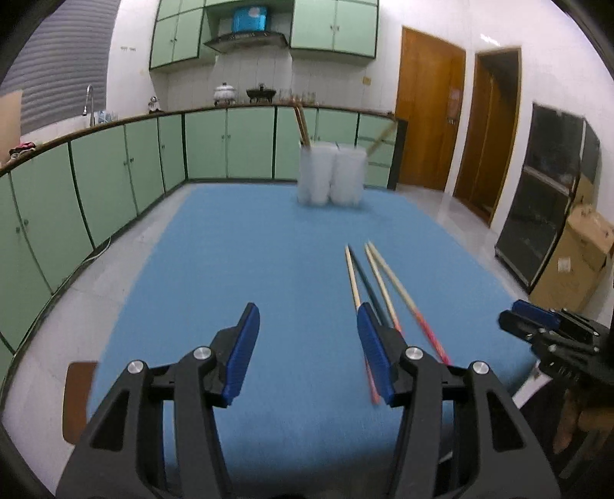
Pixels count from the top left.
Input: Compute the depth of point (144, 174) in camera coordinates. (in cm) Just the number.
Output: 140.5
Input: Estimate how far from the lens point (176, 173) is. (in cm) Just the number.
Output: 190.8
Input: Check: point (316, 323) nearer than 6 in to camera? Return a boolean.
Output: false
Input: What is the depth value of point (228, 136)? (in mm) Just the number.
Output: 1922
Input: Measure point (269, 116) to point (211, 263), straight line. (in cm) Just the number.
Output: 196.0
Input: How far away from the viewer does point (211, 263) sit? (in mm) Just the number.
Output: 305
